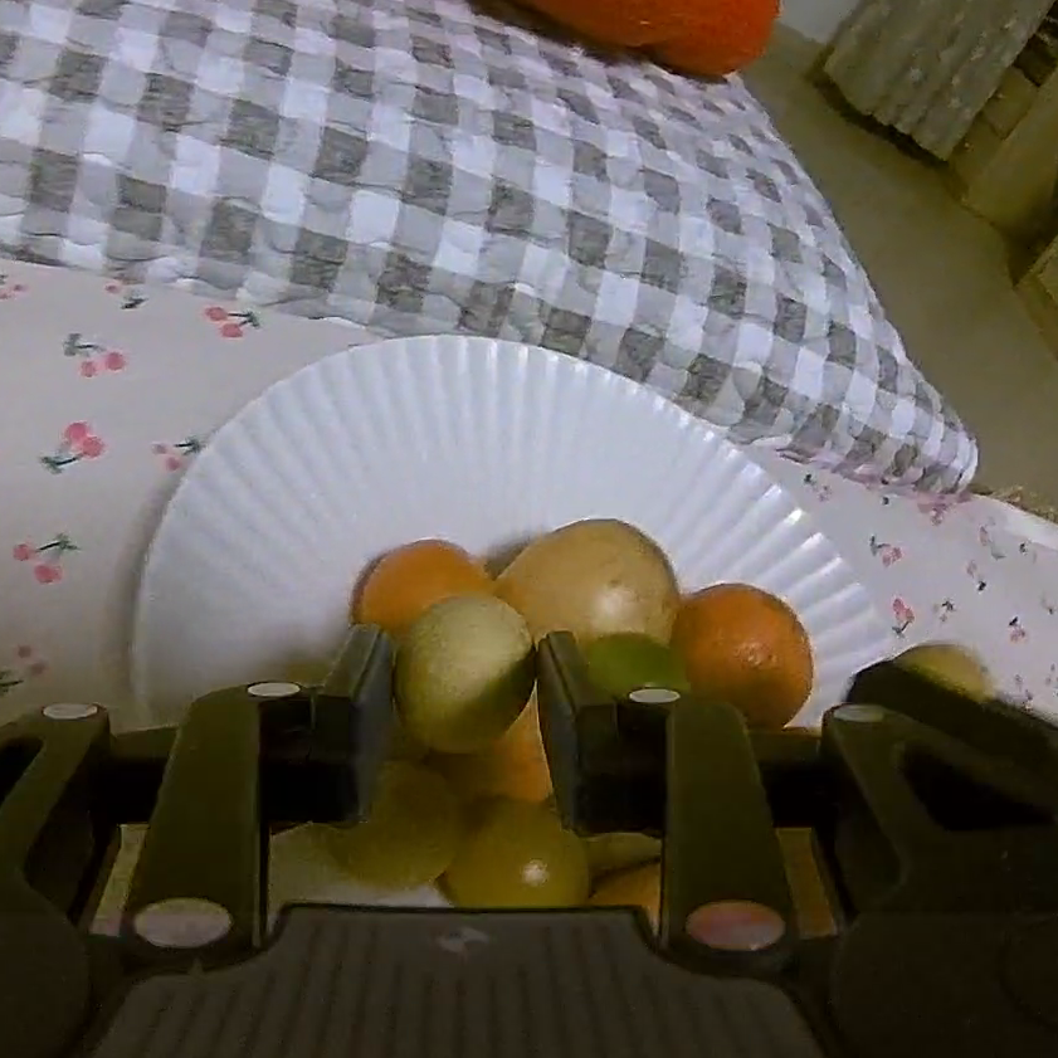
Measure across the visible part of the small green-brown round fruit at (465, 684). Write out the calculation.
Real size ≈ 2.7 cm
Endpoints: (465, 596), (465, 754)
Size in pixels = 754 - 596 = 158 px
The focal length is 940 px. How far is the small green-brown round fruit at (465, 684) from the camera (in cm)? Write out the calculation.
Depth = focal length × real size / size in pixels = 940 × 2.7 / 158 = 16.1 cm
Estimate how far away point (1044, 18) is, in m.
1.776
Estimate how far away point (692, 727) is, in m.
0.094
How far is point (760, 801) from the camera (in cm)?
7.8
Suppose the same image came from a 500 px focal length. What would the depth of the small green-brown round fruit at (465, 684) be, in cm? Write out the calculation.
Depth = focal length × real size / size in pixels = 500 × 2.7 / 158 = 8.5 cm
